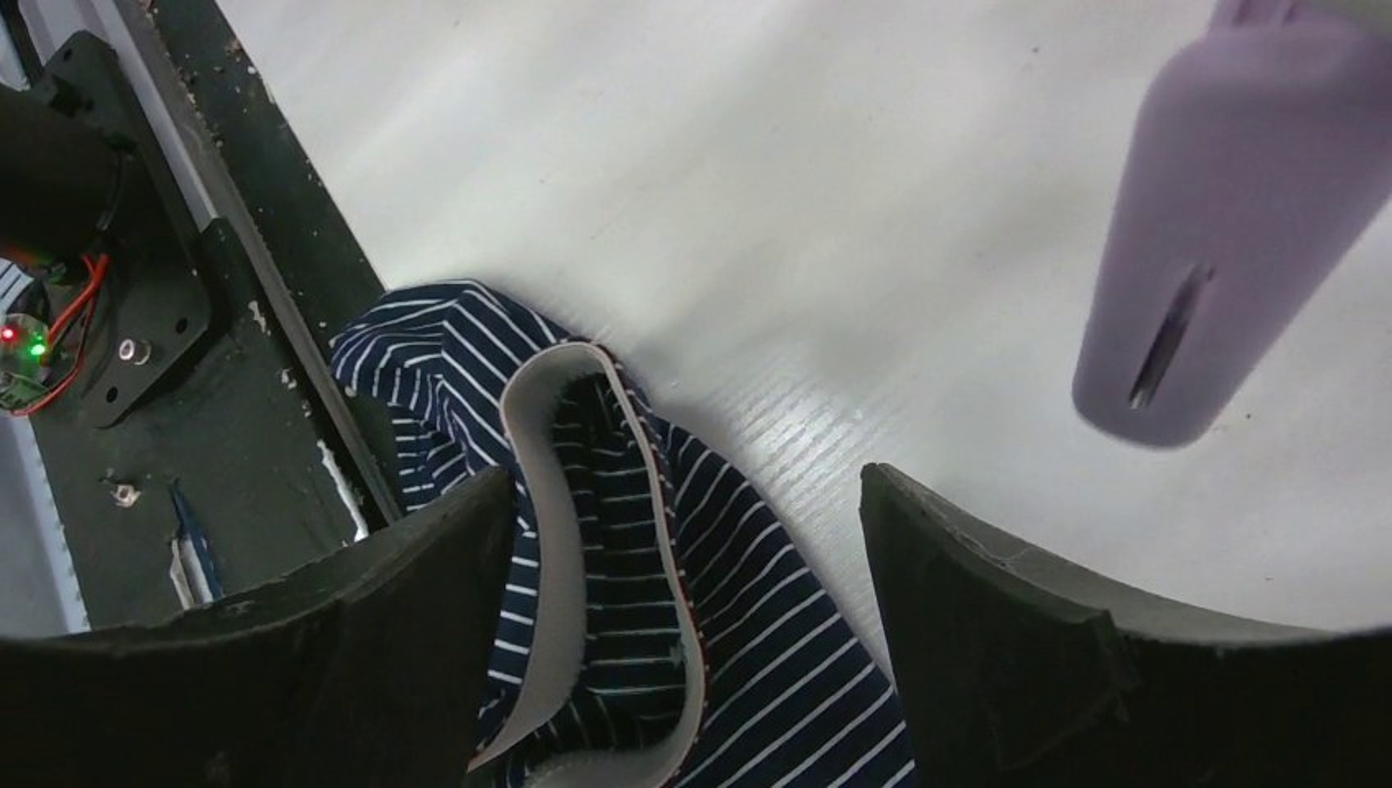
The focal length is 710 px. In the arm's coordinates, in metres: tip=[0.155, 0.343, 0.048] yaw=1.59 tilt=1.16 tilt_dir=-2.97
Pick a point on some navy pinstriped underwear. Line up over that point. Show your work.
Navy pinstriped underwear: pixel (657, 544)
Where the gripper would land: (733, 495)
Gap right in the image ≈ -0.020 m
Gap up in the image ≈ -0.012 m
Image right, in the arm's axes = (cos(yaw), sin(yaw)) = (cos(1.59), sin(1.59)) = (-0.019, 1.000)
Image up, in the arm's axes = (-sin(yaw), cos(yaw)) = (-1.000, -0.019)
Move = gap right × image right + gap up × image up = -0.020 × (-0.019, 1.000) + (-0.012) × (-1.000, -0.019) = (0.012, -0.020) m
Target = tip + move = (0.155, 0.343) + (0.012, -0.020) = (0.167, 0.323) m
Distance to move = √(0.012² + (-0.020)²) = 0.023 m
Lined up to begin with (within 0.02 m)? 0.023 ≥ 0.02, so no
